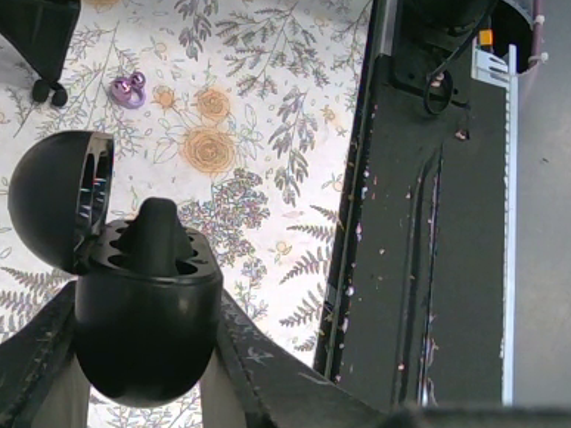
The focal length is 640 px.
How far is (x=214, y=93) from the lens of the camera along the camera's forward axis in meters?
0.504

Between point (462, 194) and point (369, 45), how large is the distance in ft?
0.506

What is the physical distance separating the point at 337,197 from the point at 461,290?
0.113 meters

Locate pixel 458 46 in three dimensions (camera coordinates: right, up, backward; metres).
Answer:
(0.144, 0.144, -0.587)

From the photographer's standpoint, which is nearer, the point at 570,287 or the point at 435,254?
the point at 435,254

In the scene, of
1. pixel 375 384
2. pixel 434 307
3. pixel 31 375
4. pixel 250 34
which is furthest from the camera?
pixel 250 34

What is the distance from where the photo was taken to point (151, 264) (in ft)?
0.317

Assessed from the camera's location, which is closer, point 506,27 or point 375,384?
point 375,384

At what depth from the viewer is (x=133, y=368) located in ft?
0.310

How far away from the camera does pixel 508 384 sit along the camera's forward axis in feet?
1.597

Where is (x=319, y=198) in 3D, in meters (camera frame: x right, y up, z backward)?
(0.023, 0.012, -0.499)

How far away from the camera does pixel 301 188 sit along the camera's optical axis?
497 millimetres

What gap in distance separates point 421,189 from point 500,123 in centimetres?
11.1

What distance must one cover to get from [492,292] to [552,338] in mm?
54

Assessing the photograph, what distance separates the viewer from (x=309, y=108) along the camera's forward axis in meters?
0.531

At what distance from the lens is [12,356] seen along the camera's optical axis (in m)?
0.090

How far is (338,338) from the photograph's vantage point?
18.00 inches

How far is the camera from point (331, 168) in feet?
1.684

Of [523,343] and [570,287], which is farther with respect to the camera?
[570,287]

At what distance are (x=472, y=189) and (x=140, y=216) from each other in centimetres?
47.8

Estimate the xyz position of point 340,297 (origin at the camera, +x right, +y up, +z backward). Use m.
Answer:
(0.036, -0.060, -0.471)

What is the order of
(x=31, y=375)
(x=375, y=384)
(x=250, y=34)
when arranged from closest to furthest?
(x=31, y=375) < (x=375, y=384) < (x=250, y=34)

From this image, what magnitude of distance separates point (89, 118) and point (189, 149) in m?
0.079
